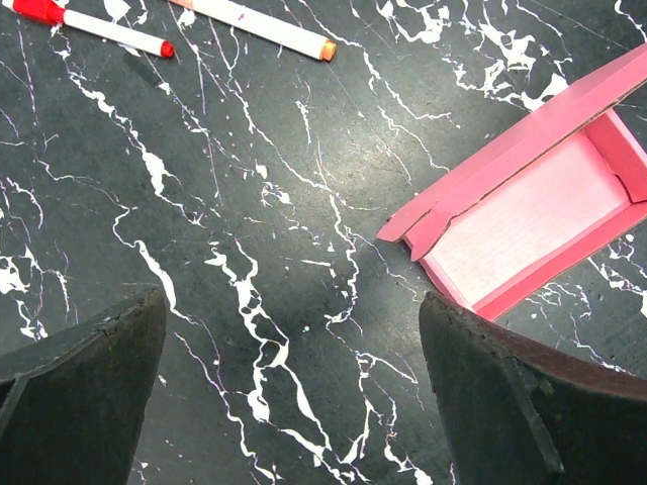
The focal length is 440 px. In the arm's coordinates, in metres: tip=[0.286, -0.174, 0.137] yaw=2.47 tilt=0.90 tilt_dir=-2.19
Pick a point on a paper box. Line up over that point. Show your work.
Paper box: at (545, 217)
Where the gripper would land: (307, 279)
Error right in the image ≈ 0.140 m
Error up in the image ≈ 0.037 m
Image right, in the arm's axes = (cos(yaw), sin(yaw)) = (cos(2.47), sin(2.47)) = (-0.783, 0.622)
Image up, in the arm's axes = (-sin(yaw), cos(yaw)) = (-0.622, -0.783)
Move = error right × image right + error up × image up = 0.140 × (-0.783, 0.622) + 0.037 × (-0.622, -0.783) = (-0.133, 0.058) m
Goal = tip + move = (0.286, -0.174) + (-0.133, 0.058) = (0.153, -0.116) m
Length of the move = √((-0.133)² + 0.058²) = 0.145 m
Lined up already (within 0.02 m)? 0.145 ≥ 0.02, so no
